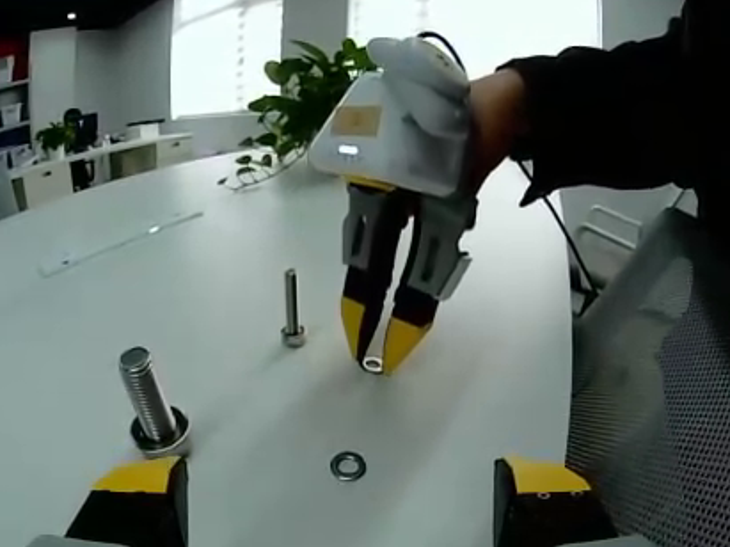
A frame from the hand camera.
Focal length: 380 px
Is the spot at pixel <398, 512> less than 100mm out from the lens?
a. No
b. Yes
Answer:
a
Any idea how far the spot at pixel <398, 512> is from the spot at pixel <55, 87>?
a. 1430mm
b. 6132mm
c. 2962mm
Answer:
b
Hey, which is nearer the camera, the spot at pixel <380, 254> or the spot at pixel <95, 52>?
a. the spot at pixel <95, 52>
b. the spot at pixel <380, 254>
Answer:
b
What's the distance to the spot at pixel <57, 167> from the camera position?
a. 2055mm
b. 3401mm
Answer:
a
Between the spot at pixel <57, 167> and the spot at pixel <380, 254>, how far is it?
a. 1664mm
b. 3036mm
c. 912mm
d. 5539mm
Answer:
b
